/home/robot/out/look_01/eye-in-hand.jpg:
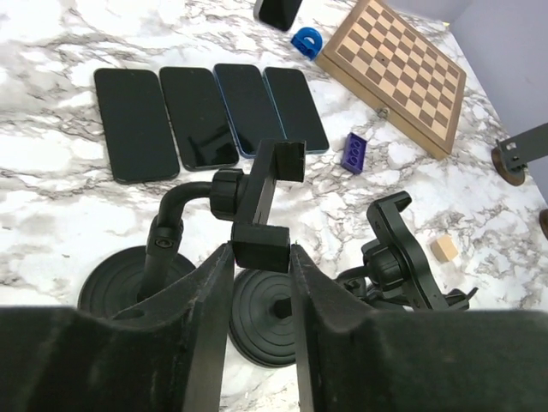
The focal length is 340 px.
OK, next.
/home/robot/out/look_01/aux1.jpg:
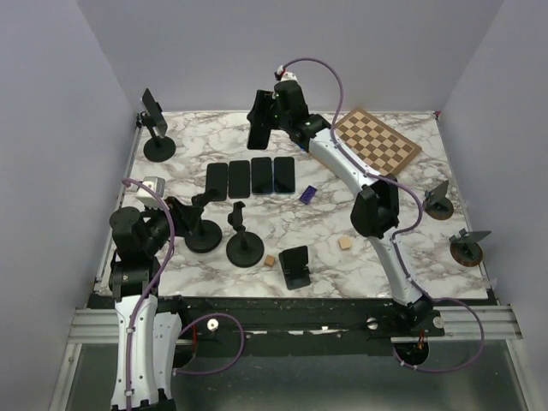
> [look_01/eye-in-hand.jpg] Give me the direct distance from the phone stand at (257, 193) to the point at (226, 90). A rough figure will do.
approx 0.33 m
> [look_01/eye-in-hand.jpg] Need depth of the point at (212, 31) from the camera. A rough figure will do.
0.50 m.
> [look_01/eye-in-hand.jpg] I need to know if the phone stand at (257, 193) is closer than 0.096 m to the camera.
No
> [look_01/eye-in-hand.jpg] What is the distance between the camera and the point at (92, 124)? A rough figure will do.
Its depth is about 0.36 m.
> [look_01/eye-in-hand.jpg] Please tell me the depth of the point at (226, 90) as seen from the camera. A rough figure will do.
I'd say 0.45 m.
